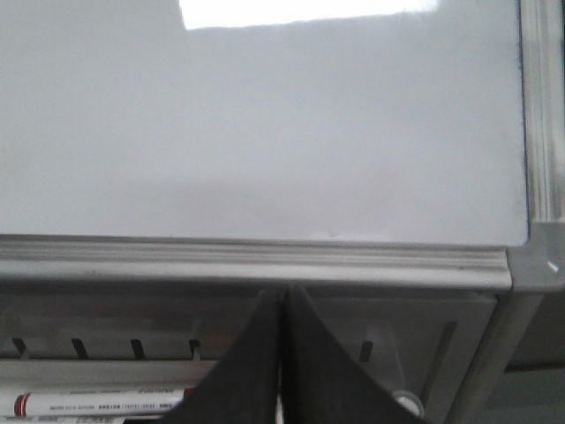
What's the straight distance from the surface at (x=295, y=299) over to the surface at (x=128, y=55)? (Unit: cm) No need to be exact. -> 16 centimetres.
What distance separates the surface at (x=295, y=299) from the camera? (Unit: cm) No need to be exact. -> 10 centimetres.
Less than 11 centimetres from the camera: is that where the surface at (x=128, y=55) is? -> No.
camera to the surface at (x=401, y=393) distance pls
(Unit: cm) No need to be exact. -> 26 centimetres.
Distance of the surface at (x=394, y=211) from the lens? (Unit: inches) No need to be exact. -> 8 inches.
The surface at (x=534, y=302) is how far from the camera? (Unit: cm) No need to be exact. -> 21 centimetres.
